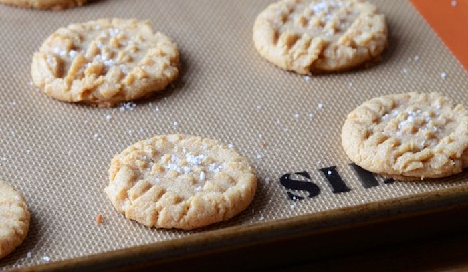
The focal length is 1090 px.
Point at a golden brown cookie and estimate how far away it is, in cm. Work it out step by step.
Position in the image: (180, 182)
Endpoints: (109, 182), (255, 183)
Apparent size = √((255 − 109)² + (183 − 182)²) = 146 px
Real size ≈ 6.4 cm
Depth = focal length × real size / apparent size = 1090 × 6.4 / 146 = 47.8 cm
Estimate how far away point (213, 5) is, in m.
0.607
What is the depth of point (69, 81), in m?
0.532
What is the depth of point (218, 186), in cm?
47.5
